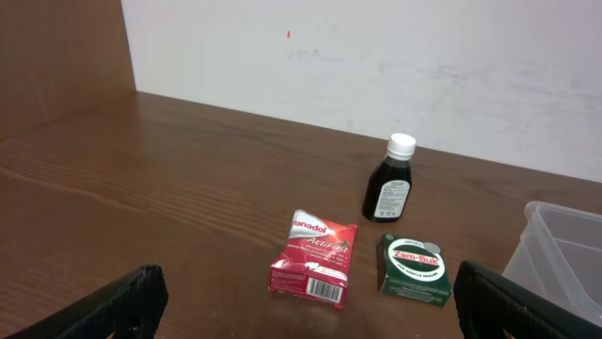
> If the red Panadol packet @ (310,267) and the white cap @ (402,142) got mixed up and traded places, where would the red Panadol packet @ (310,267) sit relative to the white cap @ (402,142) afterward, right or left?
right
> To help someone find the white cap @ (402,142), should I tell them to look right of the red Panadol packet @ (310,267) in the image?
yes
> Say someone nudges the green Zam-Buk box @ (412,273) straight toward the middle of the picture. Would it slide left or right?
left
